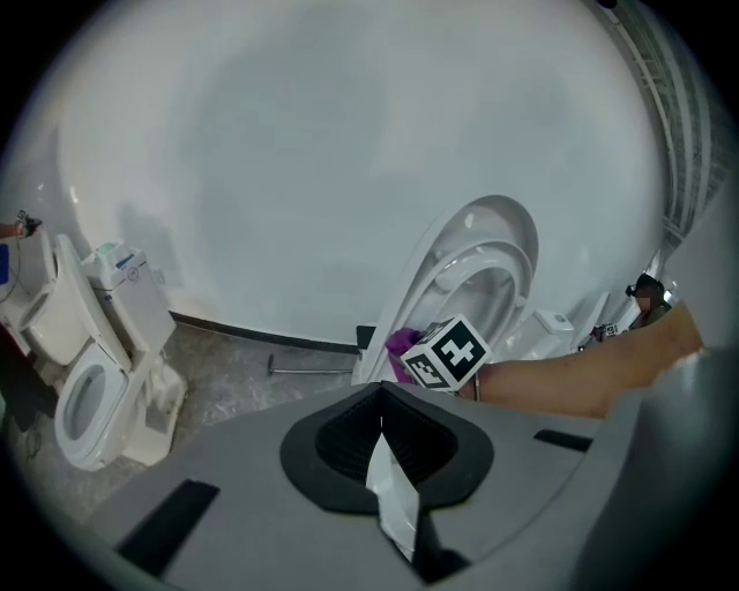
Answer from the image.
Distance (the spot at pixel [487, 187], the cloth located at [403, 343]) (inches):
24.9
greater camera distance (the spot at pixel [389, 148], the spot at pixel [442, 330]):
spot at pixel [389, 148]
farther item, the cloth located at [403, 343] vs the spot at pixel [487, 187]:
spot at pixel [487, 187]
